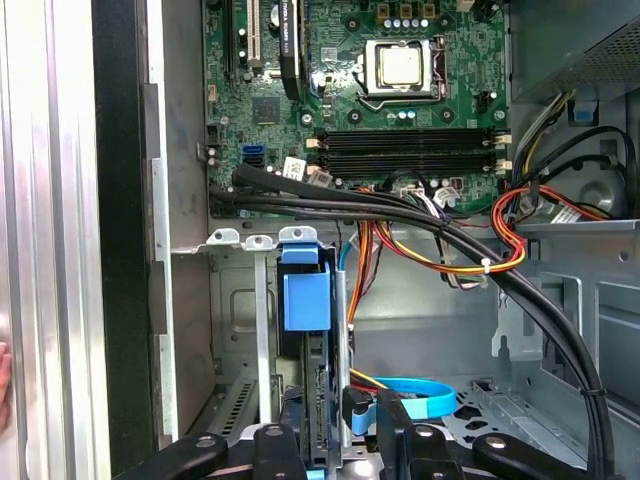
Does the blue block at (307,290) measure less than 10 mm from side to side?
No
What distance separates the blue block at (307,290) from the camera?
It's about 0.181 m away.
